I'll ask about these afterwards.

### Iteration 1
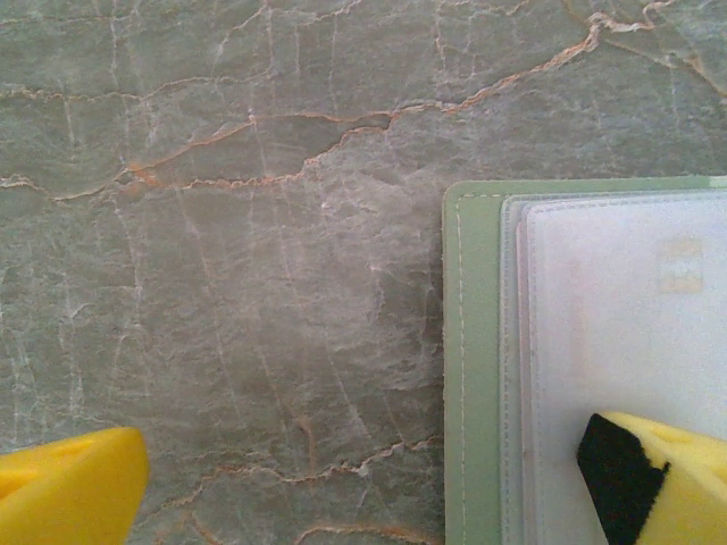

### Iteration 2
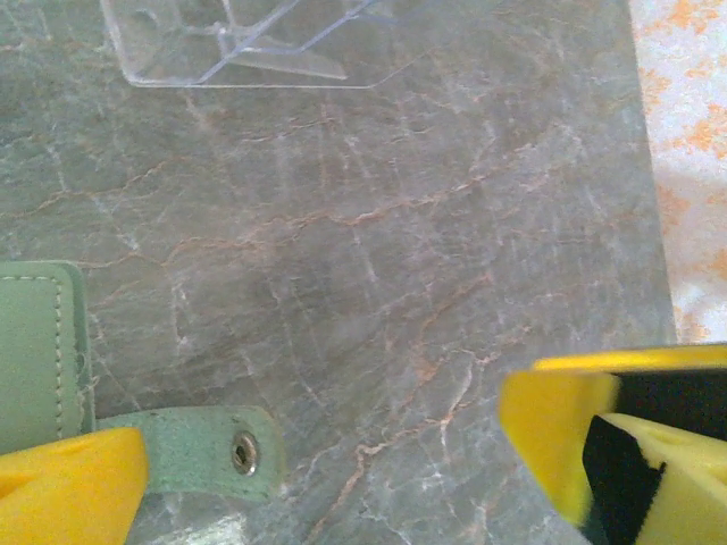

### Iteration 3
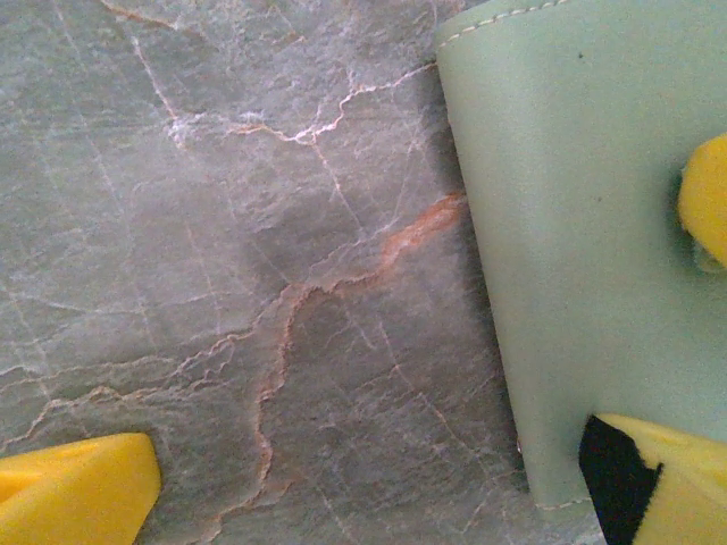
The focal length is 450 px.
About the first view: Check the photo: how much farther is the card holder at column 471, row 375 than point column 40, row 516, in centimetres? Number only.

4

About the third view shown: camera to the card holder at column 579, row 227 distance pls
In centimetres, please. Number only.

8

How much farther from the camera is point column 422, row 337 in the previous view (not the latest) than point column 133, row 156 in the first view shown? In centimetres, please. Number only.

7

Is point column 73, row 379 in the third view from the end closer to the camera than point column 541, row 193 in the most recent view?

no

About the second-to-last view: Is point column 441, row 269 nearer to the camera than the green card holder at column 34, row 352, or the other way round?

green card holder at column 34, row 352

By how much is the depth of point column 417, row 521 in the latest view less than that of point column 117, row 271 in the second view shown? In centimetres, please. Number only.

2

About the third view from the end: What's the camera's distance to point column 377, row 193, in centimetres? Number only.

11

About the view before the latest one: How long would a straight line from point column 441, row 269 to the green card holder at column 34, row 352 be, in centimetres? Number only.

16

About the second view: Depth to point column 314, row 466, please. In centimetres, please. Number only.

16

